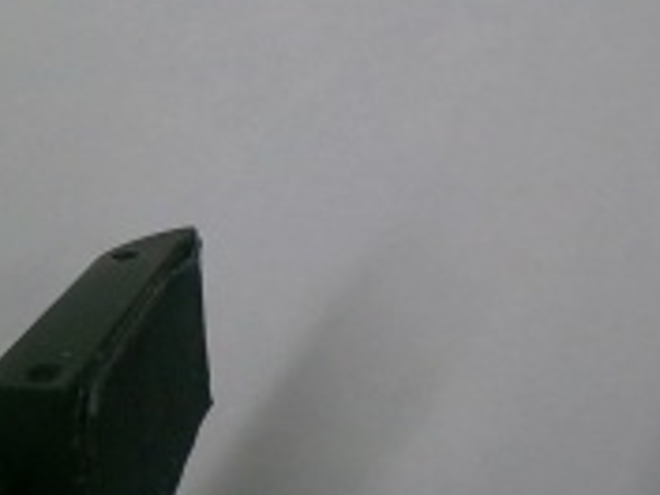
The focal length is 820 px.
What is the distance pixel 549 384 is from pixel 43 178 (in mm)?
107

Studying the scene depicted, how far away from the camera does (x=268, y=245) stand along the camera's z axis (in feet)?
0.536

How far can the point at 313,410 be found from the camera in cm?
15.0

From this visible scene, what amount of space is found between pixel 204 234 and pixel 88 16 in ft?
0.189

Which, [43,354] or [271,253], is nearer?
[43,354]

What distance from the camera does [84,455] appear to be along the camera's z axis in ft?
0.231

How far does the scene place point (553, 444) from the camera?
153mm

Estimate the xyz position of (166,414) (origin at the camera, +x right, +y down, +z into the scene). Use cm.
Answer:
(-1.8, 1.8, 9.0)

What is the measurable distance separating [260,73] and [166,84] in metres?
0.020

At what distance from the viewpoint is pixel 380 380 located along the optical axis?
0.154 metres

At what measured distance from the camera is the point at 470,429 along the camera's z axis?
15.3 cm

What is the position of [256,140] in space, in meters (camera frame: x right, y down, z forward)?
(-0.015, -0.022, 0.174)

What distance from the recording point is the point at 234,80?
0.180m

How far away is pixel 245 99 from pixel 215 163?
17 mm

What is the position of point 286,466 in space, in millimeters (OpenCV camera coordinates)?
(-7, 39, 144)

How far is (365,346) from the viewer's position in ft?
0.515

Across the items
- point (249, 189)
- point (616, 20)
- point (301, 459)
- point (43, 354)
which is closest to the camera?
point (43, 354)

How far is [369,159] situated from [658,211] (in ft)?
0.223

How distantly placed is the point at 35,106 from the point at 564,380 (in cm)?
12.0

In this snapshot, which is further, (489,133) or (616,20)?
(616,20)

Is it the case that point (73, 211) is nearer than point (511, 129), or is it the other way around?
point (73, 211)

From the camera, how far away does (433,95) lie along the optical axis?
187 millimetres

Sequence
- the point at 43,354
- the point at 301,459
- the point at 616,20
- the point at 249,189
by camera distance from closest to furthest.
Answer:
1. the point at 43,354
2. the point at 301,459
3. the point at 249,189
4. the point at 616,20
